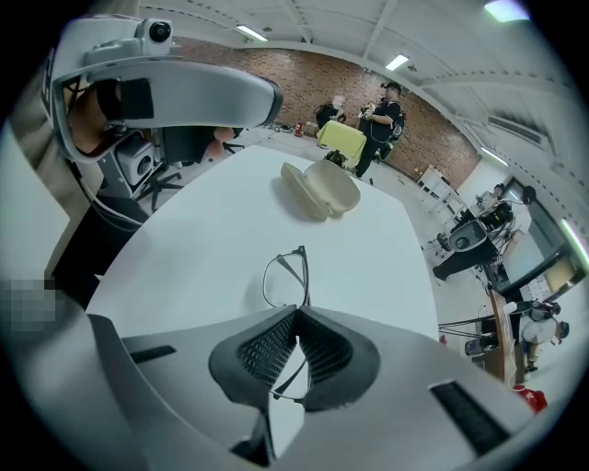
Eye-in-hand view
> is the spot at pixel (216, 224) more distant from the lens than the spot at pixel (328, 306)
yes
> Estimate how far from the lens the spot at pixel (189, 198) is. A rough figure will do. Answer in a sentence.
The spot at pixel (189, 198) appears at a camera distance of 9 inches.
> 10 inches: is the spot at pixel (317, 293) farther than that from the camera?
no
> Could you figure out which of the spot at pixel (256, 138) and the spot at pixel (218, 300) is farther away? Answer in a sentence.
Of the two, the spot at pixel (256, 138) and the spot at pixel (218, 300), the farther is the spot at pixel (256, 138).
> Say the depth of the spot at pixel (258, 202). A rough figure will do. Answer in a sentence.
The spot at pixel (258, 202) lies at roughly 11 inches from the camera.
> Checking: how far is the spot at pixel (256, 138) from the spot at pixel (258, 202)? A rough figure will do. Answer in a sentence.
Measured in 3D, the distance from the spot at pixel (256, 138) to the spot at pixel (258, 202) is 132 inches.
